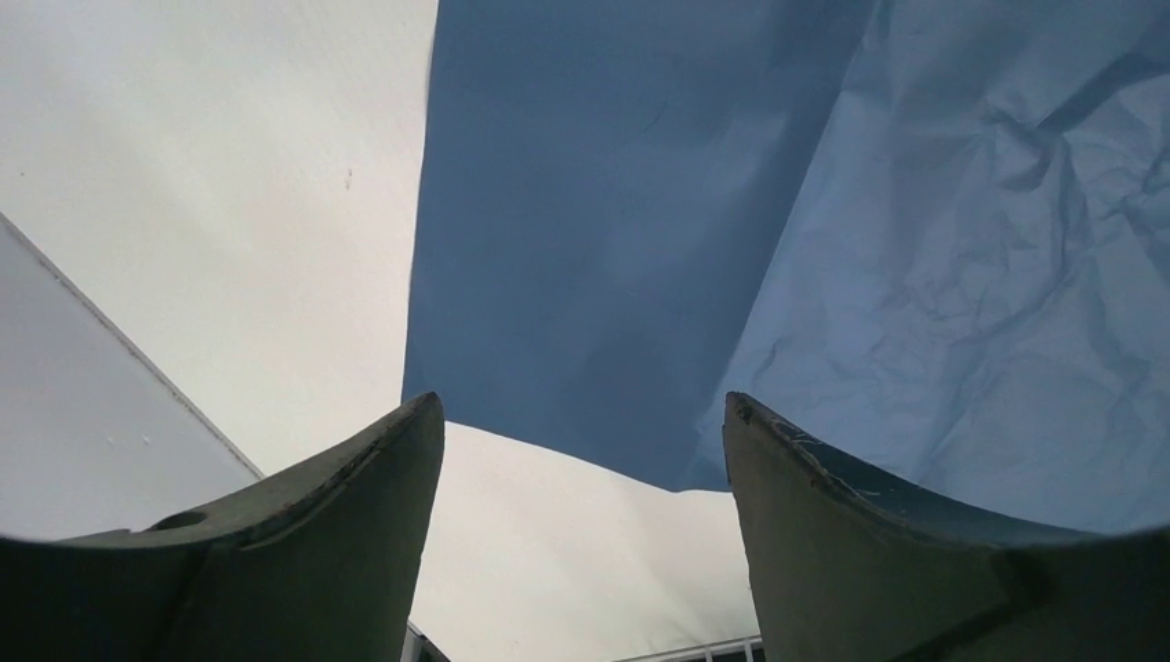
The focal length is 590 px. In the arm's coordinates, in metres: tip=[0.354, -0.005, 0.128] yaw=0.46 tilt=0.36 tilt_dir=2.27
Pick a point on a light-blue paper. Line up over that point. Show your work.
Light-blue paper: pixel (810, 203)
Where the gripper would land: (608, 235)
Gap right in the picture ≈ 0.080 m
Gap up in the picture ≈ 0.016 m
Picture right, in the arm's axes = (cos(yaw), sin(yaw)) = (cos(0.46), sin(0.46)) = (0.896, 0.444)
Picture up, in the arm's axes = (-sin(yaw), cos(yaw)) = (-0.444, 0.896)
Move = gap right * picture right + gap up * picture up = 0.080 * (0.896, 0.444) + 0.016 * (-0.444, 0.896) = (0.065, 0.050) m
New position = tip + move = (0.354, -0.005) + (0.065, 0.050) = (0.419, 0.045) m
Length of the move = sqrt(0.065^2 + 0.050^2) = 0.082 m
Lined up to begin with (within 0.02 m)? 0.082 >= 0.02, so no
